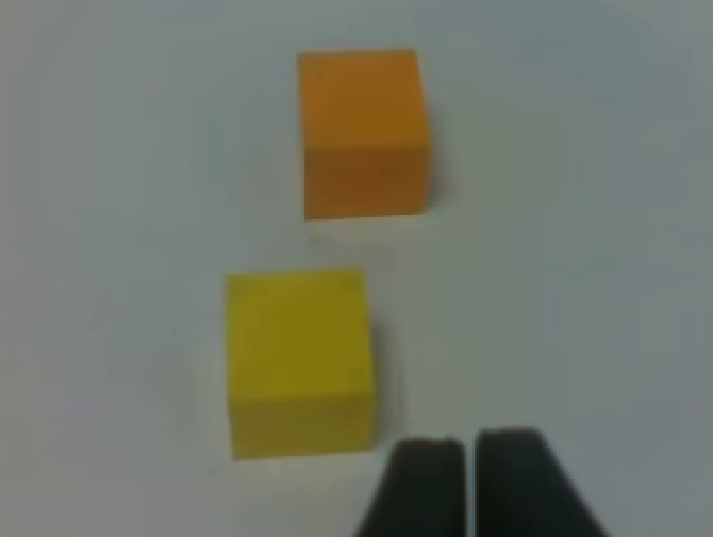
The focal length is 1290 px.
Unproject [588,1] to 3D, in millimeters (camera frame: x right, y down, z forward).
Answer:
(92, -106, 505)

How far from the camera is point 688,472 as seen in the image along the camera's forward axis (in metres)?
0.391

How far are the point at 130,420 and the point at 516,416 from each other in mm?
115

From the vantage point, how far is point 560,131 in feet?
1.527

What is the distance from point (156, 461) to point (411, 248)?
0.359 feet

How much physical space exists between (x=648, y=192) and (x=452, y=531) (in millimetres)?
369

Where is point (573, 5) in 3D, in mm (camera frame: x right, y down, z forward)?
(86, -104, 503)

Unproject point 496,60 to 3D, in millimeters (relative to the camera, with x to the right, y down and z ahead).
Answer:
(53, -78, 484)

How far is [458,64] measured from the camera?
482 mm

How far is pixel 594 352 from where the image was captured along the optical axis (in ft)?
1.356

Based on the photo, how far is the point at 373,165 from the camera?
1.359ft

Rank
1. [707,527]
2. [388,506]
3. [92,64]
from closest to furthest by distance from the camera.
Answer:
[388,506], [707,527], [92,64]

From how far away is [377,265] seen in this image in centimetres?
42.8

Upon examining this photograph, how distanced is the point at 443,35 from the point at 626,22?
0.073 meters

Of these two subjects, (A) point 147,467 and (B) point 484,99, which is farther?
(B) point 484,99

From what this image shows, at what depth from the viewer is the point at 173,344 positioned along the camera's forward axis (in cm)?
40.7

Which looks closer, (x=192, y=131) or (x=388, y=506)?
(x=388, y=506)

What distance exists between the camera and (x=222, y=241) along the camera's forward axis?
43.0cm

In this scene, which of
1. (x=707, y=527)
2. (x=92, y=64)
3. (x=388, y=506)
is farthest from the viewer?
(x=92, y=64)

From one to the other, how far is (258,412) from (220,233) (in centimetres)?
8.9

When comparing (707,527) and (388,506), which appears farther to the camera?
(707,527)

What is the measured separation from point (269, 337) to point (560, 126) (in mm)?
158

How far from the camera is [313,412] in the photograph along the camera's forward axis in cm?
36.5
